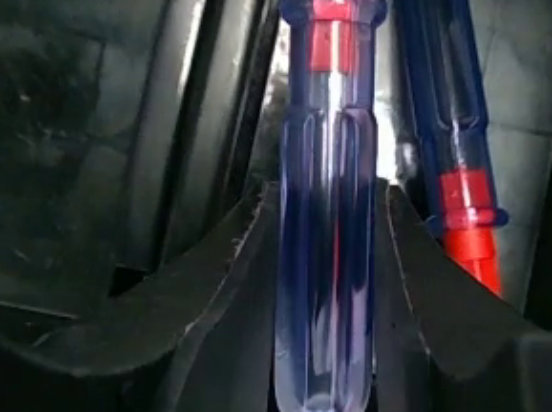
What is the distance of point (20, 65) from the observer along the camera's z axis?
0.240 m

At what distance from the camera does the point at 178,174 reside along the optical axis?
0.165m

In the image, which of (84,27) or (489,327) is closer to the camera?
(489,327)

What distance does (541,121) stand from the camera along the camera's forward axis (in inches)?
9.44

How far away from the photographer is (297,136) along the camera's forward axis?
0.135 metres

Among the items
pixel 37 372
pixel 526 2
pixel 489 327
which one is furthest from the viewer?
pixel 526 2

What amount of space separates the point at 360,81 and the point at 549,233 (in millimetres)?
128

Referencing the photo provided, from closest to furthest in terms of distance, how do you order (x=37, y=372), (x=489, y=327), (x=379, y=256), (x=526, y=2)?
(x=37, y=372)
(x=489, y=327)
(x=379, y=256)
(x=526, y=2)

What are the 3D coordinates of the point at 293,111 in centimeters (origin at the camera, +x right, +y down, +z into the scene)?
(0.3, -1.7, 13.6)

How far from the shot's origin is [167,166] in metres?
0.165

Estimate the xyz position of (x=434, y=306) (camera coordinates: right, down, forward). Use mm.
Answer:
(18, 11, 86)

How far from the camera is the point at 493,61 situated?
0.783ft

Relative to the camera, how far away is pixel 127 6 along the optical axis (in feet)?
0.782

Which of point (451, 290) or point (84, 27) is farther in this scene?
point (84, 27)

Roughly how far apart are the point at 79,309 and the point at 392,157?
4.29 inches

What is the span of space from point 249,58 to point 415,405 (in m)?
0.116

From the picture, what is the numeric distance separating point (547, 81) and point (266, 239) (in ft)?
0.499

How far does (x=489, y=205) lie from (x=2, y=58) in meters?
0.156

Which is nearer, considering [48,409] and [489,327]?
[48,409]

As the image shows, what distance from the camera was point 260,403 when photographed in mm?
128

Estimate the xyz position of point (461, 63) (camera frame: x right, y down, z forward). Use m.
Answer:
(0.053, -0.041, 0.208)

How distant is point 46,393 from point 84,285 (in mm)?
203

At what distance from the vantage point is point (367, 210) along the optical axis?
0.135m
